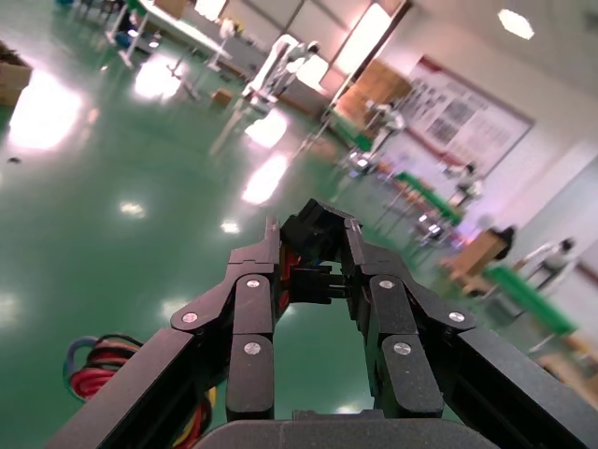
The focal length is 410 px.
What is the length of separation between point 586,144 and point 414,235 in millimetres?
3711

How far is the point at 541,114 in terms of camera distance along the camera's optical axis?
313.60 inches

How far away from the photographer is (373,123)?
8216 mm

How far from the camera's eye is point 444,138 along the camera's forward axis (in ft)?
29.520

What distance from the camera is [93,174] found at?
2.499 meters

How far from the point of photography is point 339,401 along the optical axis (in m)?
2.312

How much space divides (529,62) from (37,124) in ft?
28.254

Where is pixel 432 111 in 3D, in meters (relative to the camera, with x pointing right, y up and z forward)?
(2.976, 2.524, 9.243)

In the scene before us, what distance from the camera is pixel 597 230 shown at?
731.2 cm

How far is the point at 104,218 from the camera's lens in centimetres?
224.6

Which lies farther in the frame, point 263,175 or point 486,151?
point 486,151

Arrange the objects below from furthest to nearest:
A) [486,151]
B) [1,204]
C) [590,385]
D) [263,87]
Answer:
1. [486,151]
2. [263,87]
3. [590,385]
4. [1,204]

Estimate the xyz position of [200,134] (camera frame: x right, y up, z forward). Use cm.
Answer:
(-102.8, 93.9, 422.1)

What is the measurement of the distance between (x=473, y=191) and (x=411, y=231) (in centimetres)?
136.4

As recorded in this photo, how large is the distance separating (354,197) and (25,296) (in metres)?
5.189

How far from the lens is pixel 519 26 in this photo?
23.060 ft

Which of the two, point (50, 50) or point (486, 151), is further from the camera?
point (486, 151)

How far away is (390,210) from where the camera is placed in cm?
725.7

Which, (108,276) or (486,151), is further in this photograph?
(486,151)

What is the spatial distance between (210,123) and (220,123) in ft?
0.718

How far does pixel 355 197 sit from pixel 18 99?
15.332 feet

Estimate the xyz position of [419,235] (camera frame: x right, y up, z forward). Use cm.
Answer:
(207.9, -18.7, 715.3)

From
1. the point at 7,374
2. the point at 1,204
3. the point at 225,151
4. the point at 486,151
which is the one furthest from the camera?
the point at 486,151
